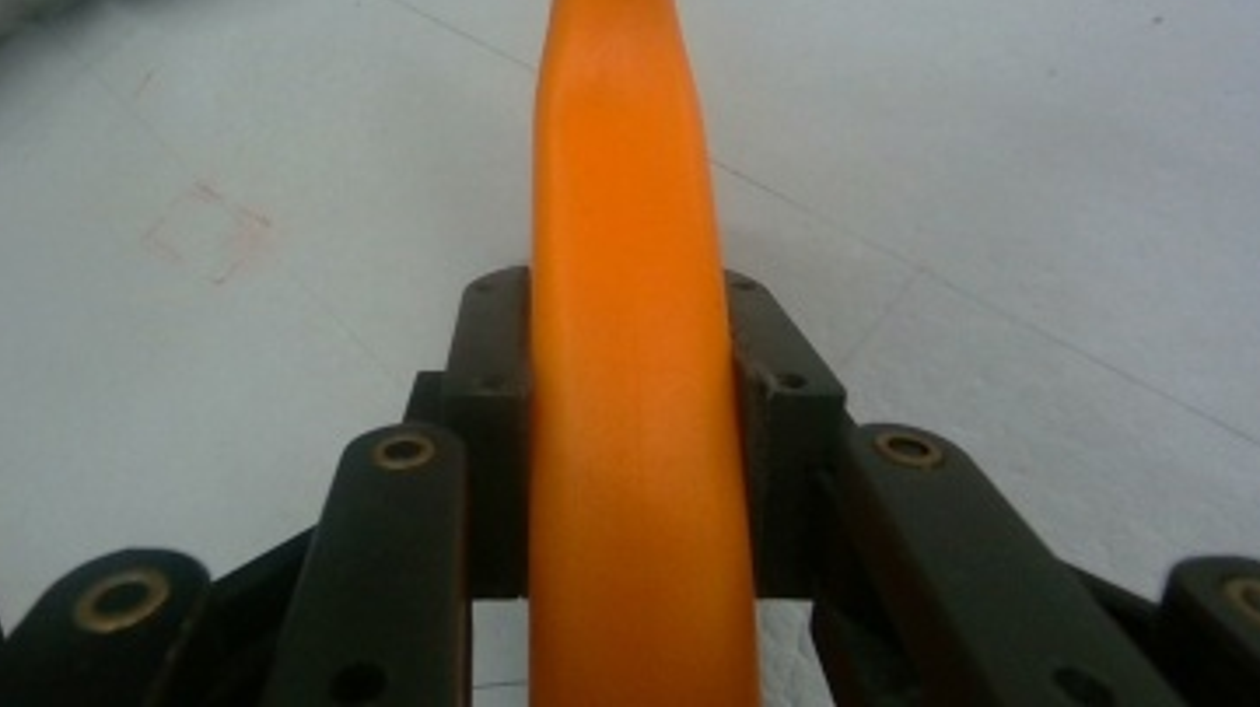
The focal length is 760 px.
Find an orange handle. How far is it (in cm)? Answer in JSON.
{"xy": [642, 572], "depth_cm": 7.3}
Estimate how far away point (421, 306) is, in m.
0.194
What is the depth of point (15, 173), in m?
0.282
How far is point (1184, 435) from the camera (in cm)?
13.1
